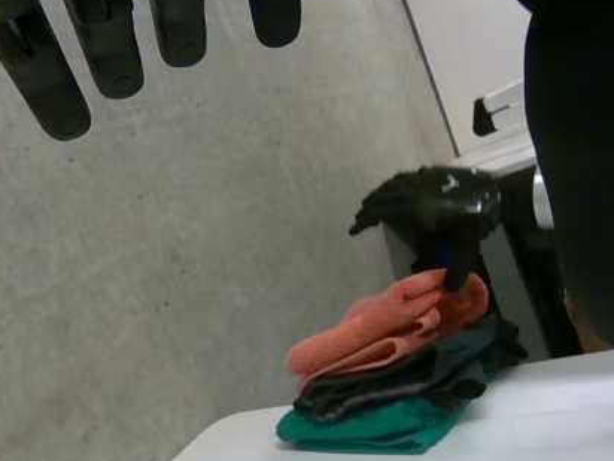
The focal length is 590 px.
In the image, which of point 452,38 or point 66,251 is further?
point 452,38

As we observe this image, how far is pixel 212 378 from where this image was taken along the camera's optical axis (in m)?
0.971

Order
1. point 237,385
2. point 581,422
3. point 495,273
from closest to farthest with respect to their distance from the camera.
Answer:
1. point 581,422
2. point 237,385
3. point 495,273

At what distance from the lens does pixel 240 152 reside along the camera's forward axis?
1.241 metres

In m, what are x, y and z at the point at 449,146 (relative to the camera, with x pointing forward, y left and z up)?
(2.649, -0.632, 0.369)

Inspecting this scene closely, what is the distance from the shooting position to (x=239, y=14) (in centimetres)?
140.0

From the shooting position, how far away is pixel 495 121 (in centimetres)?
190.5

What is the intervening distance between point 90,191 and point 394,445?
56.7cm

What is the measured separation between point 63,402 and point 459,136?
2.185 metres

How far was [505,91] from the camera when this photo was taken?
1883 mm

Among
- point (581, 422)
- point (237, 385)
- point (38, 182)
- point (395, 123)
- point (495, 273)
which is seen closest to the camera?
point (581, 422)

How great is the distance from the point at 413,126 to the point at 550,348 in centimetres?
99.6

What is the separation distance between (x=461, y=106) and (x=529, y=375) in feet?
6.684

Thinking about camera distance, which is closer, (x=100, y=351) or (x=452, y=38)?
(x=100, y=351)

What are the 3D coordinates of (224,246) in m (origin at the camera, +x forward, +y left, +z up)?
(1.101, 0.156, -0.032)

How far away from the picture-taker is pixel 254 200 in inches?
48.56

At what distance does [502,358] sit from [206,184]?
645 mm

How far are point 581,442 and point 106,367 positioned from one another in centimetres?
59.9

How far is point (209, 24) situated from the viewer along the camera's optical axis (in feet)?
4.184

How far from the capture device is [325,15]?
72.48 inches

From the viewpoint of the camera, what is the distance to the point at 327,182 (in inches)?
60.78

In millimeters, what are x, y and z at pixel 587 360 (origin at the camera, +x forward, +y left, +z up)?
(655, -316, -147)

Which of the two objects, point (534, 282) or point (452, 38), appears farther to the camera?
point (452, 38)
